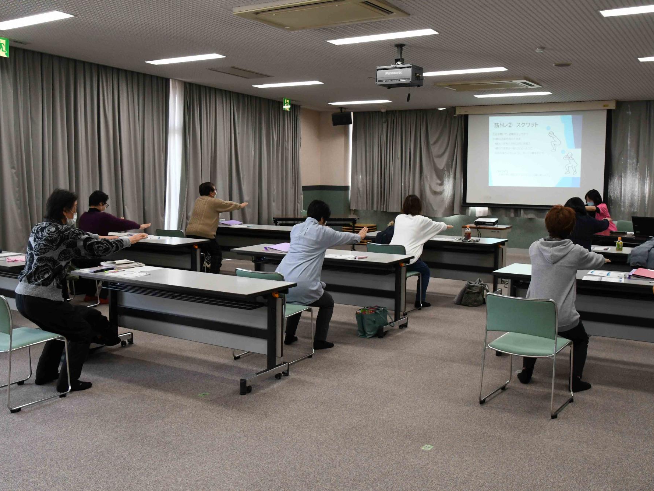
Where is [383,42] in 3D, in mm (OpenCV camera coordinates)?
(555, -2001, 5805)

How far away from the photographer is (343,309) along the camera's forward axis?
6.30 metres

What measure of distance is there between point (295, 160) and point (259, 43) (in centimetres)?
532

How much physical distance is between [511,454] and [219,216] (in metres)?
7.20

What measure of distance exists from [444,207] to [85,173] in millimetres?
6614

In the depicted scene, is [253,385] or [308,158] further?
[308,158]

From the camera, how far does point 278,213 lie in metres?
11.0

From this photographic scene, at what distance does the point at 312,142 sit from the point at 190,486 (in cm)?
1006

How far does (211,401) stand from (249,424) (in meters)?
0.44

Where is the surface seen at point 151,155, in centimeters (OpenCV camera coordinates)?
(-249, -127, 838)

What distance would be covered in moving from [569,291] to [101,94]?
631 cm

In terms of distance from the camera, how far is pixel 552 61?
651 centimetres

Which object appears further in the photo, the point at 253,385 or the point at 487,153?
the point at 487,153

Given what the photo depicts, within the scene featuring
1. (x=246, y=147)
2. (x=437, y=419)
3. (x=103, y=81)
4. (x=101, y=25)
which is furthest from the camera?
(x=246, y=147)

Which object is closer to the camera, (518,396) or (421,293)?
(518,396)

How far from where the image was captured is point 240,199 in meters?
10.1

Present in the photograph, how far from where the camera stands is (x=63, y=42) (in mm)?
6235

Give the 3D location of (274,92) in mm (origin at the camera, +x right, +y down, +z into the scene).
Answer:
(-855, -2469, 9514)

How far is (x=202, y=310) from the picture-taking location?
13.7ft

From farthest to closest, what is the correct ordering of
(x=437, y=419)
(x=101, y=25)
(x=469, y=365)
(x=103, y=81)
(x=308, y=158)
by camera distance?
(x=308, y=158) > (x=103, y=81) > (x=101, y=25) > (x=469, y=365) > (x=437, y=419)

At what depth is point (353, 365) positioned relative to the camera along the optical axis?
14.5ft

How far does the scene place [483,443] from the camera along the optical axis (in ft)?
10.2

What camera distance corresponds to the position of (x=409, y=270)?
6240mm
